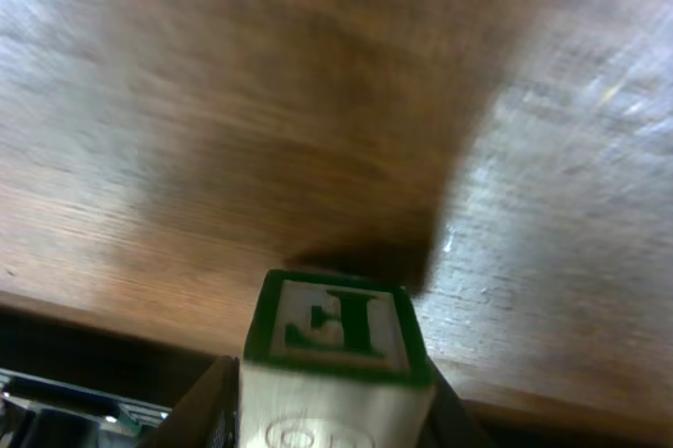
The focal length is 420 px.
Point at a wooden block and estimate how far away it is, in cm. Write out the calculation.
Location: (336, 374)
Endpoints: (242, 364), (432, 370)
Size in pixels = √((432 - 242)² + (370 - 364)²) = 190 px
Physical size ≈ 3.0 cm
Distance = focal length · physical size / size in pixels = 420 · 3.0 / 190 = 6.6 cm
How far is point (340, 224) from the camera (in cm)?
7.6
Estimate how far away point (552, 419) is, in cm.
14.5
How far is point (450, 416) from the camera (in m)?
0.07
